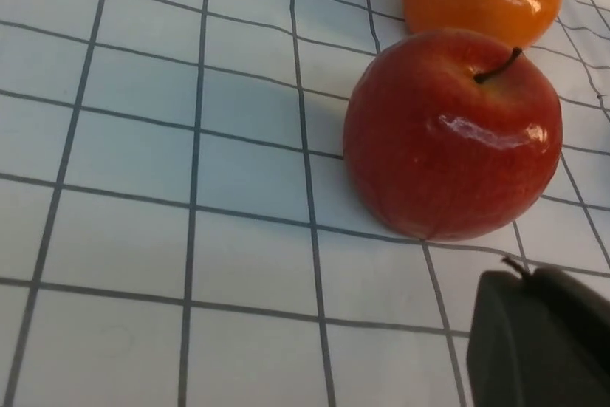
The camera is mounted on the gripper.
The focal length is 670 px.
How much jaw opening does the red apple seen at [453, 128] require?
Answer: Approx. 7.5cm.
